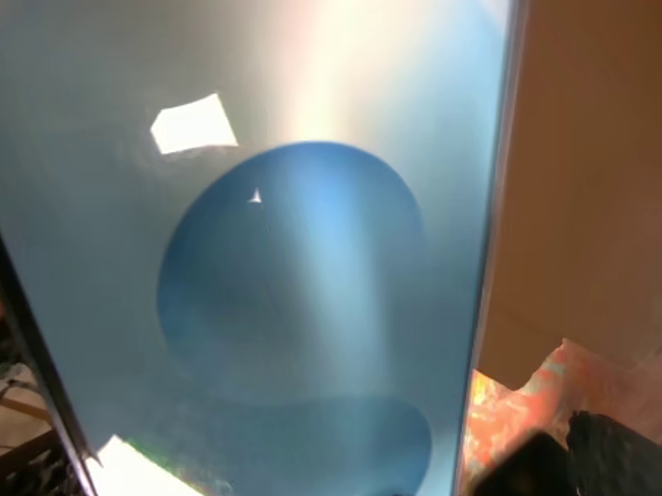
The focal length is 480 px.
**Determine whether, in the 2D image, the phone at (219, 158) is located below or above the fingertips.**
Above

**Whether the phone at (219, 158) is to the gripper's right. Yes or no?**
No

